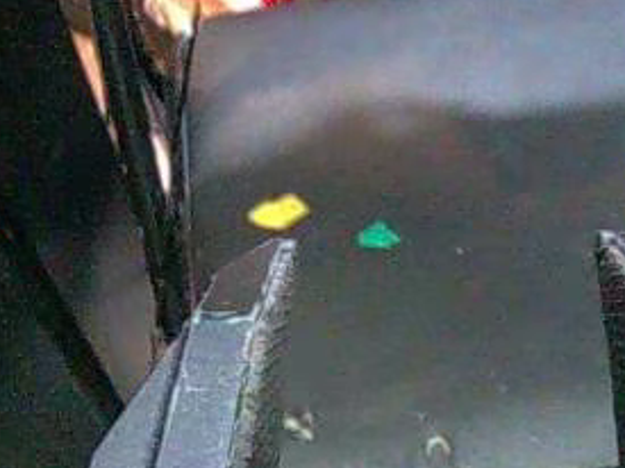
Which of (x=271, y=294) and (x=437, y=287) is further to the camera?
(x=437, y=287)

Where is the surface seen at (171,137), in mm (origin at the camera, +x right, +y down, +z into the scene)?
(-84, -59, 560)

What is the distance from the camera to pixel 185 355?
8.6 cm

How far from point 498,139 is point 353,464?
0.214 metres

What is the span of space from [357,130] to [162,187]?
12.1 centimetres

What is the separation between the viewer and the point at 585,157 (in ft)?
1.725

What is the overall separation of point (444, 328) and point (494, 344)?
26 millimetres

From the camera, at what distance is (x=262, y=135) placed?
1.813 ft

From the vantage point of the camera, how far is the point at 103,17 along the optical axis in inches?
19.39

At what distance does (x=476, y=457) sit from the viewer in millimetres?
431

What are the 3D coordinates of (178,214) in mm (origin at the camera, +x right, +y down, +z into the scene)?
(-74, -12, 523)

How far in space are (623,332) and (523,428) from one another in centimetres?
35.1

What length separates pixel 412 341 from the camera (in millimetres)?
465

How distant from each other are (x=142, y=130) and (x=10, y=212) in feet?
0.360

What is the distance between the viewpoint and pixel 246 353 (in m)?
0.086

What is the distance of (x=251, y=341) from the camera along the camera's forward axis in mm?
87

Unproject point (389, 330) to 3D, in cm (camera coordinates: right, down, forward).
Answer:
(4.0, 4.8, 47.0)

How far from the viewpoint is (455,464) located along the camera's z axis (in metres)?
0.430

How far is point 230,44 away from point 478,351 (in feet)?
0.885
